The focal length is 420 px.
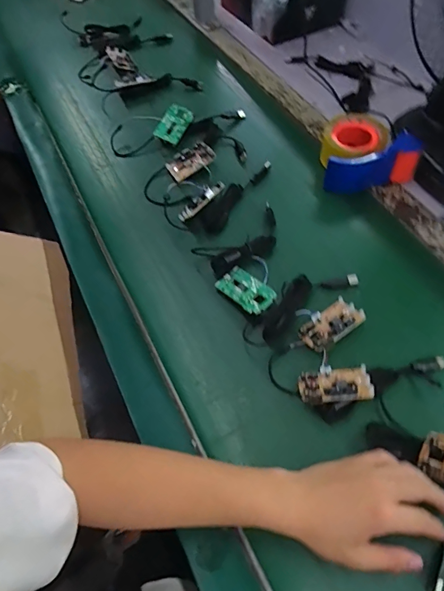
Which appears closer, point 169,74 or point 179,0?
point 169,74

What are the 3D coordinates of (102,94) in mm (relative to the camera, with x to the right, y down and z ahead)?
(-247, -415, 858)

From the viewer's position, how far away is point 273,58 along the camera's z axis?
2.960 feet

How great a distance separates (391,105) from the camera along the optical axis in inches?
30.93

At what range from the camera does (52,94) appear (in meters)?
0.88

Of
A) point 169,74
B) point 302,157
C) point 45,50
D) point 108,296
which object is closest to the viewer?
point 108,296

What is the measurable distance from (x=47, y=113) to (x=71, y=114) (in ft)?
0.18

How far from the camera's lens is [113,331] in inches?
21.41

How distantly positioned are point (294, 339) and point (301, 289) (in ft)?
0.22

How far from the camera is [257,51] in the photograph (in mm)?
929

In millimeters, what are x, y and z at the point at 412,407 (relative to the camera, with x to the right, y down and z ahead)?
(226, 133, 494)

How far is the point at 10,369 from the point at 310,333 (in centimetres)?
43.3

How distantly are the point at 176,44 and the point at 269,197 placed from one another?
54.8 centimetres

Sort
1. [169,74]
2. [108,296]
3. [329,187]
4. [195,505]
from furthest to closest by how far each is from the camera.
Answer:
[169,74], [329,187], [108,296], [195,505]

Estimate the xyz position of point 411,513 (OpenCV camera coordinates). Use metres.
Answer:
(0.174, 0.200, 0.381)

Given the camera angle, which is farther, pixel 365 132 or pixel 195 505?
pixel 365 132

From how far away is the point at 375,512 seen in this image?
14.52 inches

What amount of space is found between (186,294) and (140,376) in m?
0.14

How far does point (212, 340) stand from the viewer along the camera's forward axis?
0.55 metres

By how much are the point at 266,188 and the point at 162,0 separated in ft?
2.48

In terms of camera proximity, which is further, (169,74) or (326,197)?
(169,74)

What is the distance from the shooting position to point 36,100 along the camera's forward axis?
0.88m

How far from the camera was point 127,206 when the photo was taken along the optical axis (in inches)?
27.81
